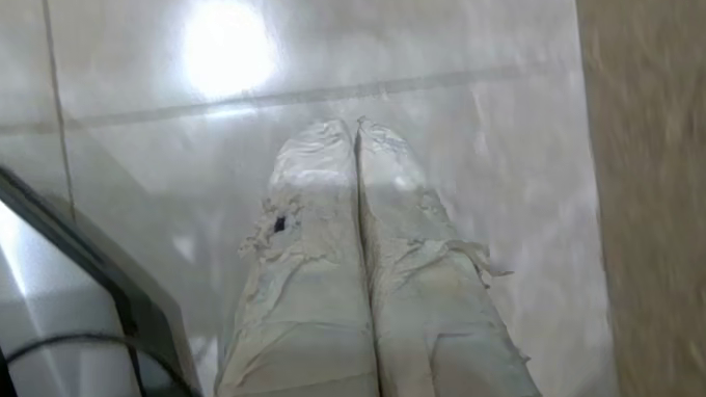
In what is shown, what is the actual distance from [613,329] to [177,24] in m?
0.595

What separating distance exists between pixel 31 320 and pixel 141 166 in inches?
10.49

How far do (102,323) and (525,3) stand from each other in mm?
554

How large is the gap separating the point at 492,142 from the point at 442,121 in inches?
2.40

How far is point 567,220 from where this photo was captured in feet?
2.535

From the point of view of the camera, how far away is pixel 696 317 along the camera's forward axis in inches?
25.59

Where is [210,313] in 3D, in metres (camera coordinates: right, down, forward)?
(-0.156, 0.124, 0.720)

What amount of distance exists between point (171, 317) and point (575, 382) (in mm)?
462

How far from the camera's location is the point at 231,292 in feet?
2.389

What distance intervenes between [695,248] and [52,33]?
2.189ft

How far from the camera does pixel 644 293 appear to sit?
726mm

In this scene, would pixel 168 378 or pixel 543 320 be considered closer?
pixel 168 378

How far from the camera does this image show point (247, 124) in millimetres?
714

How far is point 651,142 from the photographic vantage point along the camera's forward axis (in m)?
0.669

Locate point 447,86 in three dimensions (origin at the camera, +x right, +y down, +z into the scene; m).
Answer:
(0.103, -0.123, 0.743)

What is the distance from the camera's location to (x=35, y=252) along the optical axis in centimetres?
46.4

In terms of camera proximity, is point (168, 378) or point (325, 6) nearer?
point (168, 378)

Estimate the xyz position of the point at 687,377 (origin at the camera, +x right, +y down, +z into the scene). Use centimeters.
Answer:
(32.2, 17.3, 67.7)

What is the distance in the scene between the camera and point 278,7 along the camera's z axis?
712mm

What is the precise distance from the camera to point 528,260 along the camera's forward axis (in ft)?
2.524

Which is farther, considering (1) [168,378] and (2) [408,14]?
(2) [408,14]
